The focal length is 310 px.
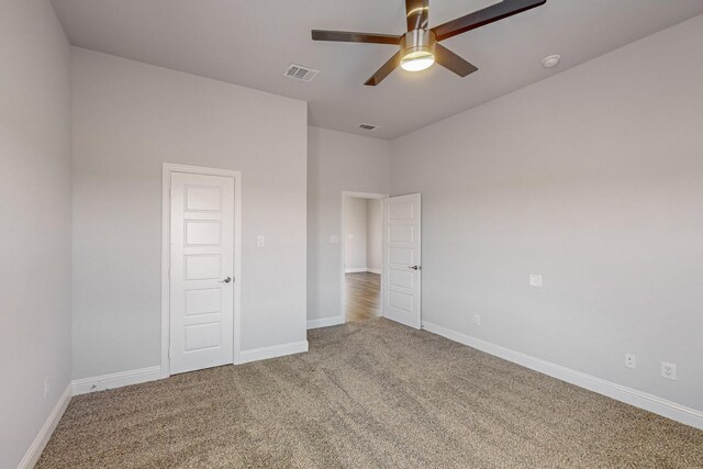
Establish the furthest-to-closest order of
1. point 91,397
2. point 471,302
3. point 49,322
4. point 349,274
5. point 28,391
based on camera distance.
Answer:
point 349,274 > point 471,302 > point 91,397 > point 49,322 > point 28,391

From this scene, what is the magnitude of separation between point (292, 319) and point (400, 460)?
7.46ft

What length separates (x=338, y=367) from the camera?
3.53 m

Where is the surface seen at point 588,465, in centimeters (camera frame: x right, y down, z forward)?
(156, 152, 204)

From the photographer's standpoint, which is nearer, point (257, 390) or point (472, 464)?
point (472, 464)

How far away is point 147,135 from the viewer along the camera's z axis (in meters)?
3.24

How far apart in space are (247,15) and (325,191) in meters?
2.94

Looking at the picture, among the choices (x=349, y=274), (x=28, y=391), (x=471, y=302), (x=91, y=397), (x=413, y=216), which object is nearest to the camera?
(x=28, y=391)

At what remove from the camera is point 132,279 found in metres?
3.14

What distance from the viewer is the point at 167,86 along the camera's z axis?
334cm

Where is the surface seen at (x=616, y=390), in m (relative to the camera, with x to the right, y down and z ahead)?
(2.47, 1.45, 2.89)

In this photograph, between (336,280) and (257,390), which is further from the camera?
(336,280)

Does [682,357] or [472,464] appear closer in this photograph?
[472,464]

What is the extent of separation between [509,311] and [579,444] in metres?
1.70

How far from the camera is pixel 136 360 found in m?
3.15

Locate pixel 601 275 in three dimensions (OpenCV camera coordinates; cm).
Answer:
(244, 40, 303)

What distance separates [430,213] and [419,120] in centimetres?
144

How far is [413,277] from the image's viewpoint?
5.14 m

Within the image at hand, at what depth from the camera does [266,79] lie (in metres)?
3.52

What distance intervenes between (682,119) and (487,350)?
3032 millimetres

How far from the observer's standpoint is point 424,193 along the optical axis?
16.6 feet

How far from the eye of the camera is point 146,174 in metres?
3.22

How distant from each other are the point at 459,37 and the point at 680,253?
8.54ft
